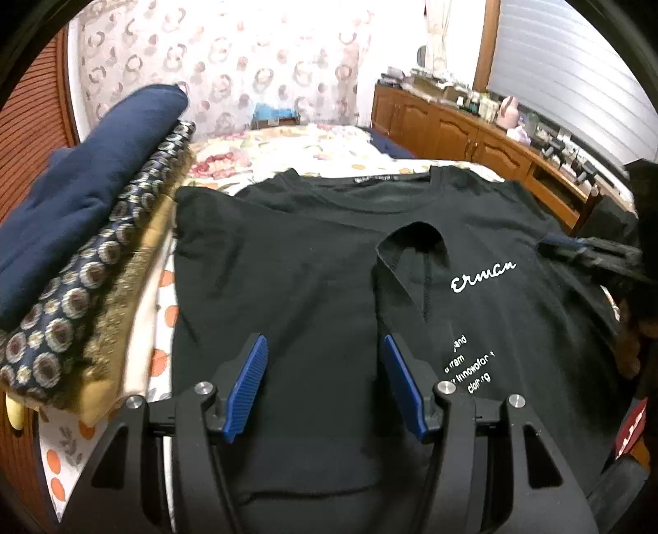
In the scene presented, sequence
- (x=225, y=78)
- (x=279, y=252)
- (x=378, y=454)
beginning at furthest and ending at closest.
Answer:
(x=225, y=78)
(x=279, y=252)
(x=378, y=454)

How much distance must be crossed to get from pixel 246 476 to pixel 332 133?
4.561ft

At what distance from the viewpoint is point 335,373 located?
5.30 inches

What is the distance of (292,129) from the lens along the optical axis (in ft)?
3.90

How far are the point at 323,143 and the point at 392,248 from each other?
107.0cm

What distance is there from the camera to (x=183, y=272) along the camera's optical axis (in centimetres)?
16.5

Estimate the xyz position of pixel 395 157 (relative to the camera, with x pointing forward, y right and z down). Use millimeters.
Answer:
(1039, 309, -530)

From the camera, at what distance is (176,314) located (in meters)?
0.15

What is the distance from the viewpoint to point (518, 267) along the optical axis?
0.21 m

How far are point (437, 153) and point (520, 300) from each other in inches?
64.44

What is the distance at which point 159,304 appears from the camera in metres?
0.15

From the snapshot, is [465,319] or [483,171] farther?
[483,171]

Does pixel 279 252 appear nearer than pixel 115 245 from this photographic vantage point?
No

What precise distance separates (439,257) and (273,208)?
0.503 ft

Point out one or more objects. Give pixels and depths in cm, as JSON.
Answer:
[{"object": "floral bedsheet", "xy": [312, 148], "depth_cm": 104.0}, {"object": "wooden cabinet", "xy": [464, 131], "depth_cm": 118.4}, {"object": "black T-shirt", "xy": [296, 270], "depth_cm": 18.0}]

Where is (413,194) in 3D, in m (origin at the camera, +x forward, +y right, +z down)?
(0.272, 0.101, -0.092)

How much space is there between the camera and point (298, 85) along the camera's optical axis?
61.21 inches

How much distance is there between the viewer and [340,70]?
1528 mm
